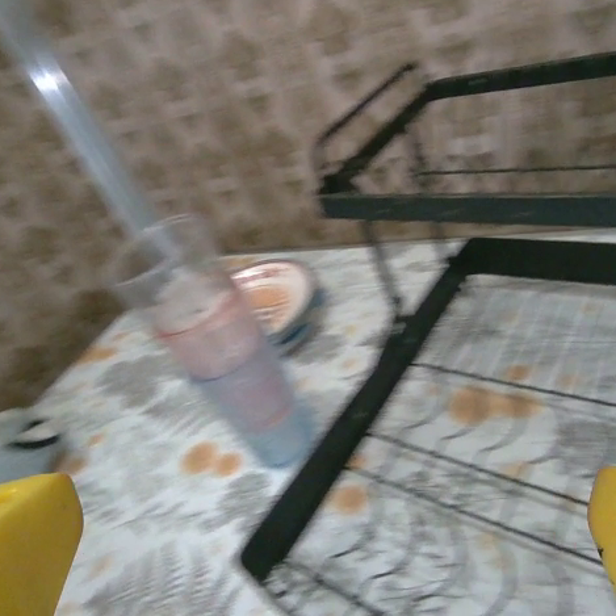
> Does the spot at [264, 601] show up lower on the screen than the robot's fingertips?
Yes.
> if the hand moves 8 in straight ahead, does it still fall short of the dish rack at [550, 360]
Yes.
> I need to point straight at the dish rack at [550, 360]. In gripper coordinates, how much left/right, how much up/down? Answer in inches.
right 8.4 and down 7.3
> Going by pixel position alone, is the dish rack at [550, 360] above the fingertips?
Yes.
